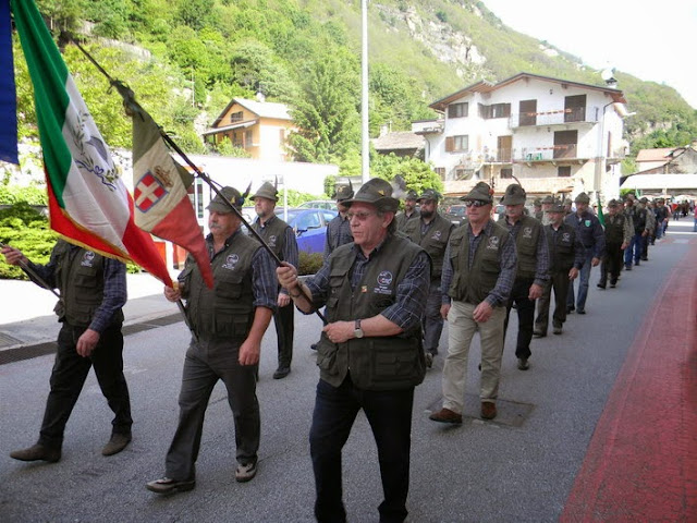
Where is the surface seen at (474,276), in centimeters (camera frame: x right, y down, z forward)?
(113, 13, 520)

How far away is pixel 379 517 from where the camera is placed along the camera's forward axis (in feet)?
11.4

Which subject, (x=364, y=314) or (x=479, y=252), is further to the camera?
(x=479, y=252)

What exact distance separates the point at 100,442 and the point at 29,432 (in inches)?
27.8

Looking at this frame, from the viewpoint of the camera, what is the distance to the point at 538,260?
6434mm

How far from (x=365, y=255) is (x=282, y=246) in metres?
3.30

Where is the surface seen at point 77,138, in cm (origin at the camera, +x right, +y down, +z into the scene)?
(-156, -71, 336)

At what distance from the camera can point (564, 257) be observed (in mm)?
9086

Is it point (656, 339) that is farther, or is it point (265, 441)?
point (656, 339)

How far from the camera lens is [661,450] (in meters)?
4.62

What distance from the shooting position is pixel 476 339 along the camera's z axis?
838cm

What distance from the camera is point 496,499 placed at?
3.83 m

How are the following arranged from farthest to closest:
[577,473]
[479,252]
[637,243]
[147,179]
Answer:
1. [637,243]
2. [479,252]
3. [577,473]
4. [147,179]

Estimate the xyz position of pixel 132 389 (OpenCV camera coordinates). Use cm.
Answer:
(-225, 133, 605)

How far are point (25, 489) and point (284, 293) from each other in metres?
3.02

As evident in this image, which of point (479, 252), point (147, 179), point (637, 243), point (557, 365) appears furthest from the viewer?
point (637, 243)

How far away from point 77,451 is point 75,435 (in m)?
0.36

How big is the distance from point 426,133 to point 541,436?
52.7 m

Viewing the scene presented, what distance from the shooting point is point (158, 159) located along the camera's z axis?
10.3 ft

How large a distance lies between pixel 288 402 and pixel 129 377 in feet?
6.61

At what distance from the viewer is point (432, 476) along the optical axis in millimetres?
4137

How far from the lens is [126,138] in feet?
52.4
